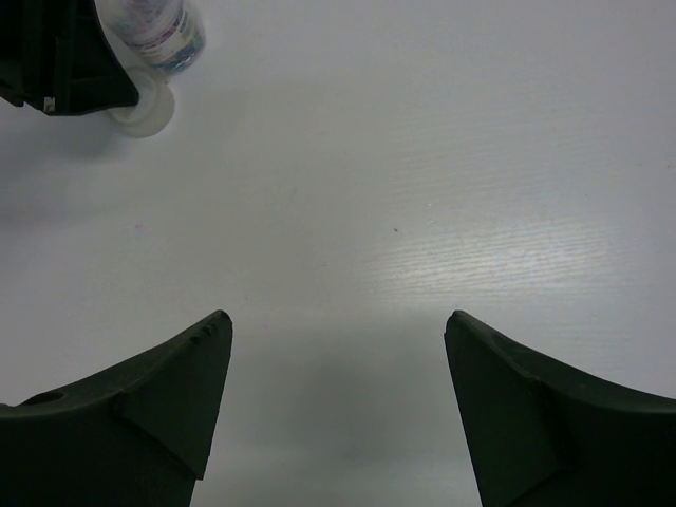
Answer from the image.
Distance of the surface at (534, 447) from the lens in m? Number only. 0.081
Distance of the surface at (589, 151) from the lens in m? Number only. 0.271
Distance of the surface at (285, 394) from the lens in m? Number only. 0.286
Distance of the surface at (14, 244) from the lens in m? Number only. 0.339
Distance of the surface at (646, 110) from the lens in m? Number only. 0.268
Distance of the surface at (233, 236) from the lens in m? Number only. 0.306
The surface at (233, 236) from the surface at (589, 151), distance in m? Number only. 0.251
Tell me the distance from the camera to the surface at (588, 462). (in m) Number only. 0.064
